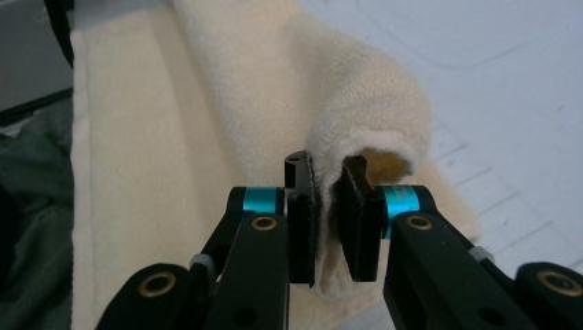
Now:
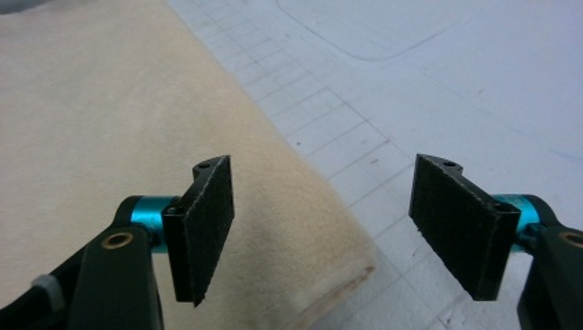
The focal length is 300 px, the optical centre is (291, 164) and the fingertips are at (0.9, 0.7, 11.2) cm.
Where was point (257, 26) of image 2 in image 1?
[339, 26]
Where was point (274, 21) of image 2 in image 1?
[354, 22]
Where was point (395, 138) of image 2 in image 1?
[471, 144]
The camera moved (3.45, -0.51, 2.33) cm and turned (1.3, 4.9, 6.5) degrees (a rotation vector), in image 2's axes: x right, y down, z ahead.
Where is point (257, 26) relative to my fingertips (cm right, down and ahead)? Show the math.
Match in image 1: (339, 26)
Lens distortion: small
Without the rotation = (339, 26) rotated by (-1.3, -4.9, -6.5) degrees = (297, 32)
Shift in x = 297 - 257 = 40 px
Pixels from centre = 297 - 291 = 6 px
Depth = (focal length · move right - pixels from centre · move ahead) / shift = (300 · 3.45 - 6 · 2.33) / 40 = (1035 - 13.98) / 40 = 1021.02 / 40 = 25.5 cm
Right of the camera = (x - centre x) · depth / focal length = (257 - 291) · 25.5 / 300 = -2.9 cm
Down from the camera = (y - centre y) · depth / focal length = (26 - 164) · 25.5 / 300 = -11.7 cm
From the fingertips = (right, down, depth) - fingertips = (-2.9, -11.7, 25.5) - (0.9, 0.7, 11.2) = (-3.8, -12.4, 14.3) cm
Would closing now pinch that exact spot? no
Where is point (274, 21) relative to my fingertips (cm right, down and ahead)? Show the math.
Match in image 1: (354, 22)
Lens distortion: small
Without the rotation = (354, 22) rotated by (-1.3, -4.9, -6.5) degrees = (312, 27)
Shift in x = 312 - 274 = 38 px
Pixels from centre = 312 - 291 = 21 px
Depth = (focal length · move right - pixels from centre · move ahead) / shift = (300 · 3.45 - 21 · 2.33) / 38 = (1035 - 48.93) / 38 = 986.07 / 38 = 25.9 cm
Right of the camera ≈ -1.5 cm
Down from the camera ≈ -12.5 cm
From the fingertips = (right, down, depth) - fingertips = (-1.5, -12.5, 25.9) - (0.9, 0.7, 11.2) = (-2.4, -13.2, 14.7) cm
Would closing now pinch that exact spot? no
